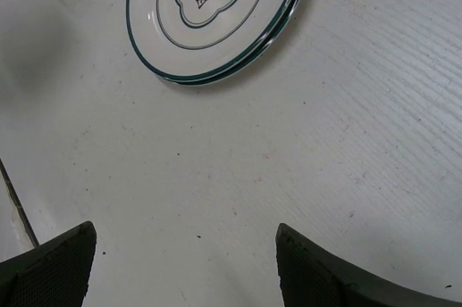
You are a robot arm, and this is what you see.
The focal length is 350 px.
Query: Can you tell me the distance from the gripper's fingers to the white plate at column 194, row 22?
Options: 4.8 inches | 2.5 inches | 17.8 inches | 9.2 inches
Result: 9.2 inches
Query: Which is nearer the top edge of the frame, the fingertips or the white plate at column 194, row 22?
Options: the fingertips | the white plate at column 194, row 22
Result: the white plate at column 194, row 22
